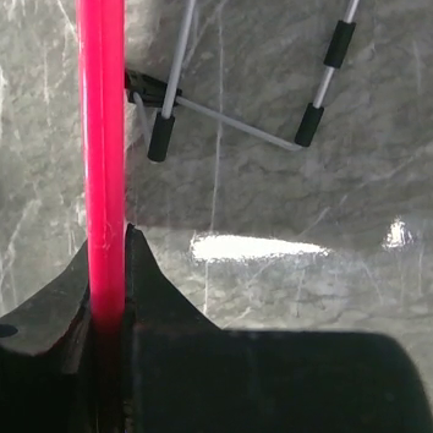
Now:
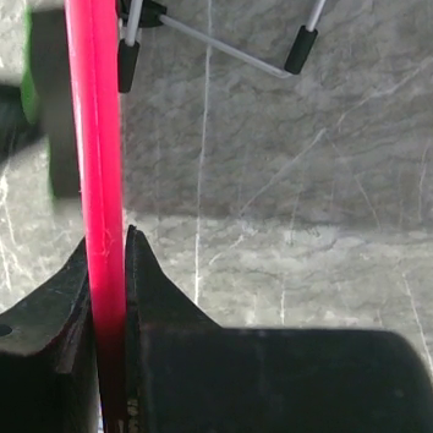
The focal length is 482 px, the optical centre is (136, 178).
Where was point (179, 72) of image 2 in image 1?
[190, 151]
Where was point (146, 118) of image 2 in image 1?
[157, 192]
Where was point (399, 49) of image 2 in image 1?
[395, 139]
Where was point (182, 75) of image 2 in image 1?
[194, 153]
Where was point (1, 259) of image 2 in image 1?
hidden
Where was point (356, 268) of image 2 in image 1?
hidden
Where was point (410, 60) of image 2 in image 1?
[405, 149]
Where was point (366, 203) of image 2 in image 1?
[369, 278]
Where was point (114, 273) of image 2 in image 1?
on the gripper
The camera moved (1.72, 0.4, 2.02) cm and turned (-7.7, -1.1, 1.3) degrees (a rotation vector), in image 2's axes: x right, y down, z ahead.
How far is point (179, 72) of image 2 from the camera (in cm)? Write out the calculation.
Match in image 1: (190, 151)
Lens distortion: small
Without the rotation = (190, 151) rotated by (7.7, 1.1, -1.3) degrees = (199, 84)
Disparity in x = 199 − 179 = 20 px
Pixels from centre = 199 − 136 = 63 px
Depth = (focal length × move right − pixels from centre × move ahead) / disparity = (482 × 1.72 − 63 × 2.02) / 20 = (829.04 − 127.26) / 20 = 701.78 / 20 = 35.1 cm
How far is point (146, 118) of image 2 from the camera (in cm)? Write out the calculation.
Match in image 1: (157, 192)
Lens distortion: small
Without the rotation = (157, 192) rotated by (7.7, 1.1, -1.3) degrees = (166, 126)
Disparity in x = 166 − 146 = 20 px
Pixels from centre = 166 − 136 = 30 px
Depth = (focal length × move right − pixels from centre × move ahead) / disparity = (482 × 1.72 − 30 × 2.02) / 20 = (829.04 − 60.6) / 20 = 768.44 / 20 = 38.4 cm
